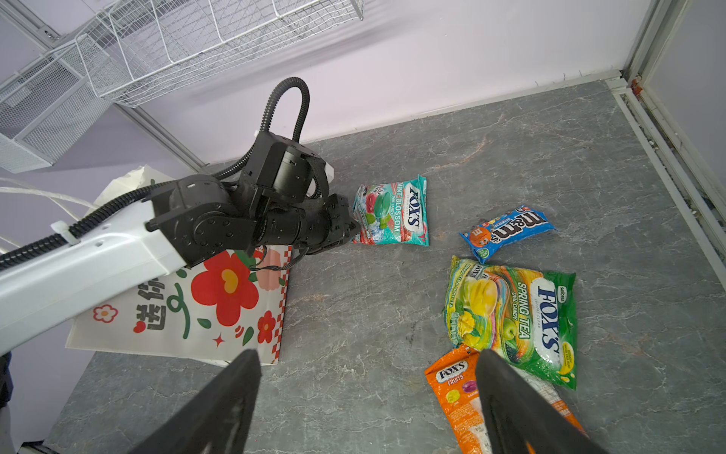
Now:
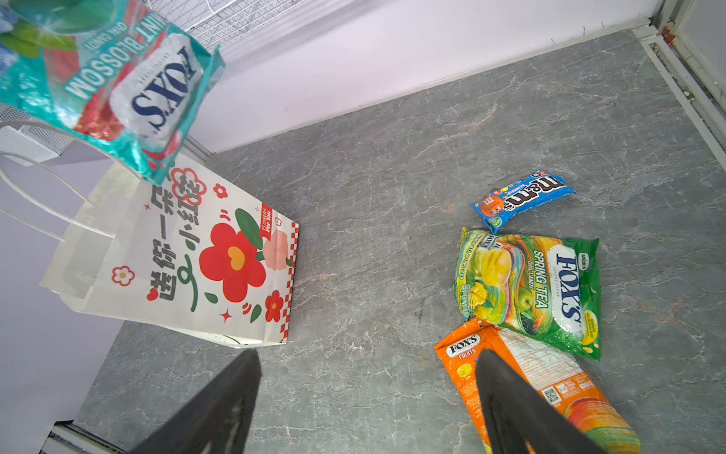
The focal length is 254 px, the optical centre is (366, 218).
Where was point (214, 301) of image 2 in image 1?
[208, 326]
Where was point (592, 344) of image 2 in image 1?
[569, 373]
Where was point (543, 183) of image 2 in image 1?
[526, 219]
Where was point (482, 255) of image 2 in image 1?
[470, 285]
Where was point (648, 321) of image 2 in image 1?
[618, 353]
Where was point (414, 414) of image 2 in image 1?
[403, 438]
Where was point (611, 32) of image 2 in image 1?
[587, 81]
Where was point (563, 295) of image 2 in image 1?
[543, 326]
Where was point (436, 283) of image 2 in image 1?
[426, 309]
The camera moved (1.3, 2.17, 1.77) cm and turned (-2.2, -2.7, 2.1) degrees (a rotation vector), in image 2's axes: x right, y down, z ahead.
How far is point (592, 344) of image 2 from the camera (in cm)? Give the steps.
Match in image 1: (569, 373)
Lens distortion: small, but non-square pixels can throw off triangulation
Estimated depth: about 25.0 cm
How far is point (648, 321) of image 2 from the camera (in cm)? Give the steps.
Match in image 1: (618, 353)
Lens distortion: small, but non-square pixels can throw off triangulation
Estimated depth: about 26.2 cm
